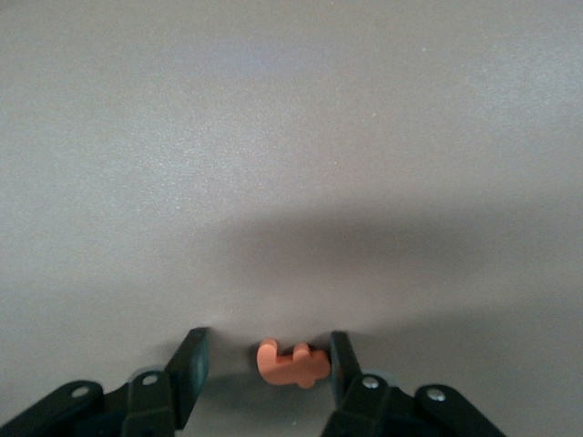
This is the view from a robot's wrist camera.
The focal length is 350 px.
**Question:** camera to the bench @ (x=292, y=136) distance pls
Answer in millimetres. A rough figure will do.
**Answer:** around 149 mm

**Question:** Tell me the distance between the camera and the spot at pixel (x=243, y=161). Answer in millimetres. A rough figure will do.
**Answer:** around 150 mm

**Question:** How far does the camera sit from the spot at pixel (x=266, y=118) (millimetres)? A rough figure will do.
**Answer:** around 149 mm

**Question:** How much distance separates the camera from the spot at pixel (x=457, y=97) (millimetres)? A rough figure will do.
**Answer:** around 147 mm

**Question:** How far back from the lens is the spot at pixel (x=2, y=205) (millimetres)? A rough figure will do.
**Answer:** around 152 mm

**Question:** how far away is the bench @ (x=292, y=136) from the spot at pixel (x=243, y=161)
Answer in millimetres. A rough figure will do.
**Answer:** around 23 mm

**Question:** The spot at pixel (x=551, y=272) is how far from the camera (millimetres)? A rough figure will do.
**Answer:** around 151 mm

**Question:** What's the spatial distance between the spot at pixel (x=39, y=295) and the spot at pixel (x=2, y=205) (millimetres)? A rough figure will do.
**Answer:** around 43 mm

